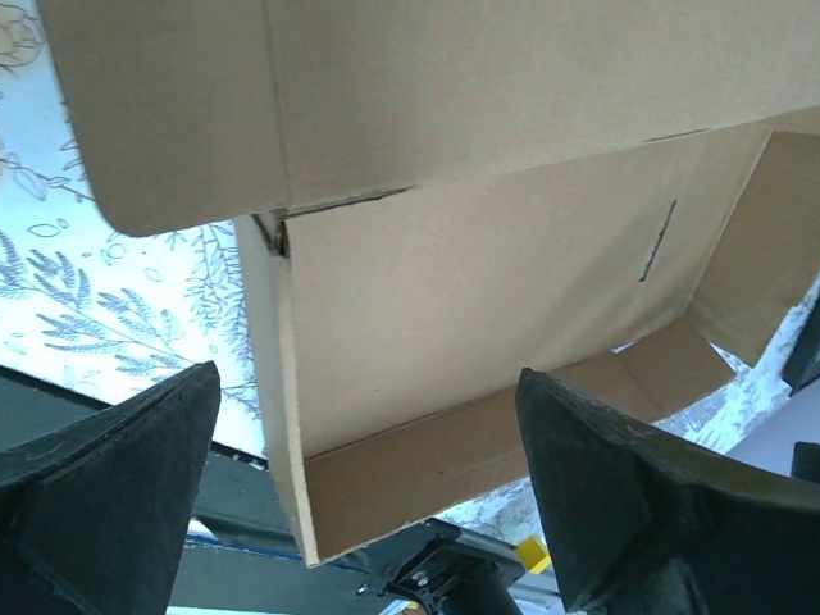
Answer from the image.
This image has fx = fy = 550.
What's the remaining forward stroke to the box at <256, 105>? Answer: About 0.042 m.
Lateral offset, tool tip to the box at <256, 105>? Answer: 0.026 m to the left.
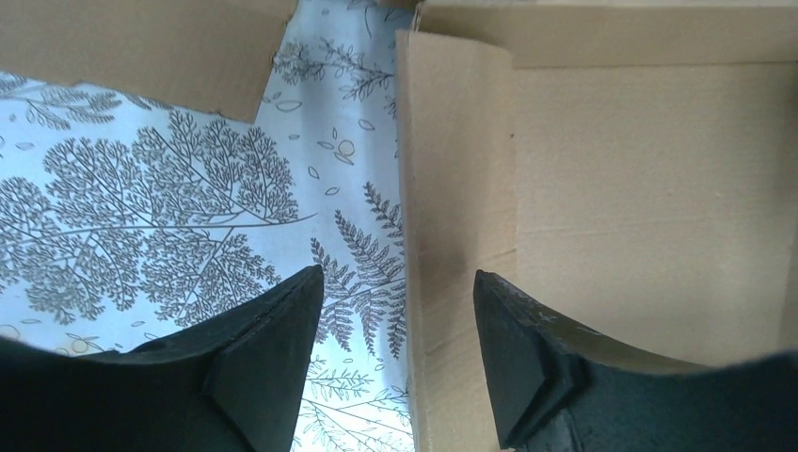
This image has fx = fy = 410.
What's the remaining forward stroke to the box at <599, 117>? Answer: About 0.094 m.
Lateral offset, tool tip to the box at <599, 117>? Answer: 0.103 m to the right.
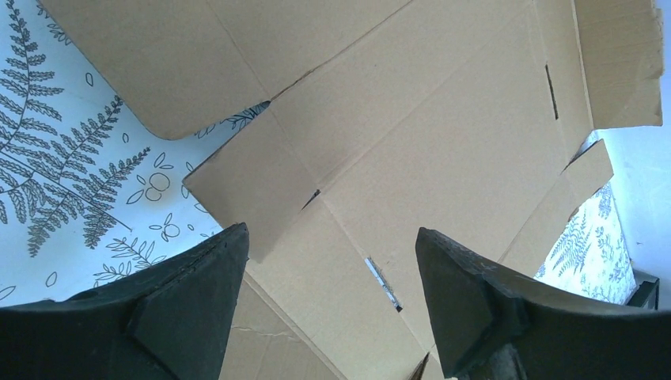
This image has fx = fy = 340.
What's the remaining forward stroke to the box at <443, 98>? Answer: About 0.128 m.
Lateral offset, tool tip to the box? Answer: 0.079 m to the right.
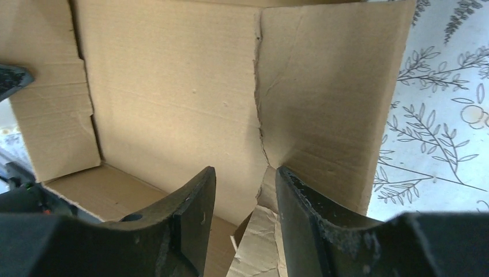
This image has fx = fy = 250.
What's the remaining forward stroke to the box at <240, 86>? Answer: About 0.067 m.
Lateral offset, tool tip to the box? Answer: 0.004 m to the left.
